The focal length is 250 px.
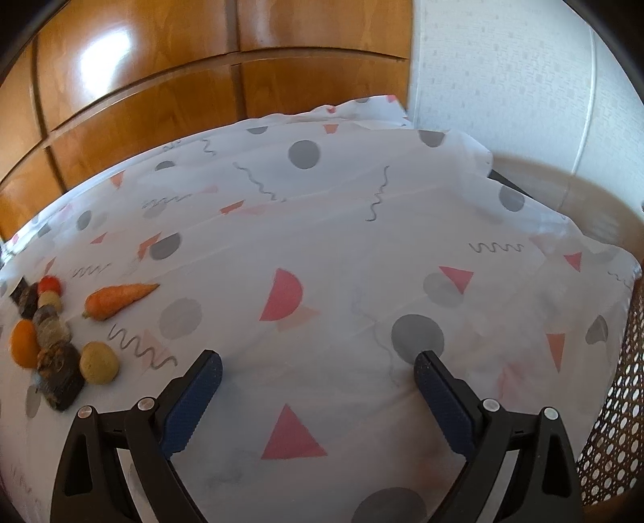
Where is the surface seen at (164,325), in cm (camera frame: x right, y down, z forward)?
(-9.2, 2.7, 12.9)

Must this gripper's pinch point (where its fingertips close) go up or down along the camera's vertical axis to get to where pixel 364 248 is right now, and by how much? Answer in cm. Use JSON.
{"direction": "up", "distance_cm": 5.9}

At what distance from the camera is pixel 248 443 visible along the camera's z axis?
0.087 m

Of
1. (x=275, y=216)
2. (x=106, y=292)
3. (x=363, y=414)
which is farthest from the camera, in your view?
(x=275, y=216)

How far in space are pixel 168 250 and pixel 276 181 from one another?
0.125 metres

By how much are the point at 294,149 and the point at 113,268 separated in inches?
8.11

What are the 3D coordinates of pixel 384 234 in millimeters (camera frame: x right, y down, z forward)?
(51, -35, 180)

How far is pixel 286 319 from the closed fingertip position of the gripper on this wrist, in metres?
0.023

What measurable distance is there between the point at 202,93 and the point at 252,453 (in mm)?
477

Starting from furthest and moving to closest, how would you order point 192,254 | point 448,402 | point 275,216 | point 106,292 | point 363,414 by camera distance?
point 275,216 → point 192,254 → point 106,292 → point 363,414 → point 448,402

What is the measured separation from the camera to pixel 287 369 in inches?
4.45

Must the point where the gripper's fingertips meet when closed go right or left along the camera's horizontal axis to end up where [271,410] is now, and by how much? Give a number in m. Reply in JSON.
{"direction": "left", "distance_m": 0.021}

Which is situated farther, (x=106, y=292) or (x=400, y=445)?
(x=106, y=292)

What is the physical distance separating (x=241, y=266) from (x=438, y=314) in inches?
5.07

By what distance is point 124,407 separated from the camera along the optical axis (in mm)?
91

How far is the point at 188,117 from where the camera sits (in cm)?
31.8

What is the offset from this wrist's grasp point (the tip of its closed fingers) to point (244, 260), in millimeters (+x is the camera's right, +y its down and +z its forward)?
(-50, -50, 35)

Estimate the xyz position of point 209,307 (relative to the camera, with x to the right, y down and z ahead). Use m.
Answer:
(-0.064, 0.016, 0.139)

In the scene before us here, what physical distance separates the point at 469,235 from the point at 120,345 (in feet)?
0.907

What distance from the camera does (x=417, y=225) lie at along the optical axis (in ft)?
0.615

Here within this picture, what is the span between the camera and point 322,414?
98 millimetres

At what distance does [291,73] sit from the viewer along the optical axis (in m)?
0.331

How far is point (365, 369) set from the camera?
4.41 inches

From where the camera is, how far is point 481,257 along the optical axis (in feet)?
0.541

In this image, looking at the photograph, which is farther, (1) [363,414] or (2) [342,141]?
(2) [342,141]

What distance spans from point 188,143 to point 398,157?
1.108 feet

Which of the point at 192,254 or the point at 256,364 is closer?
the point at 256,364
